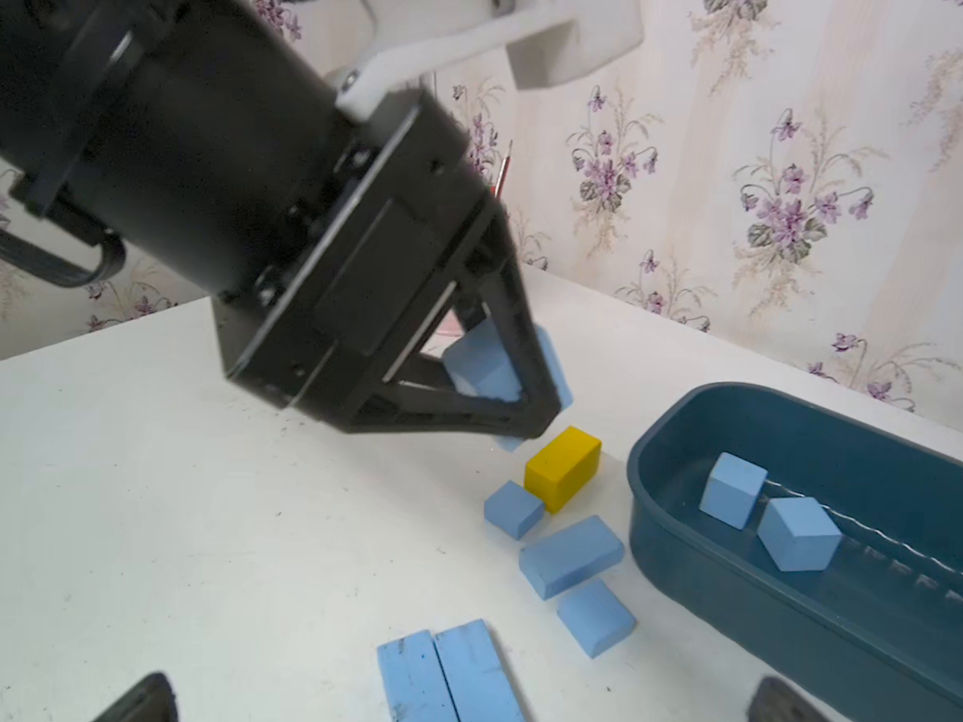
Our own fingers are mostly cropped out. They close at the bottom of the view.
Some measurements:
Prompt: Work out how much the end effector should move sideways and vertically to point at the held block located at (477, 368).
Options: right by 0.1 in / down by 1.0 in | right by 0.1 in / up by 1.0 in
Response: right by 0.1 in / up by 1.0 in

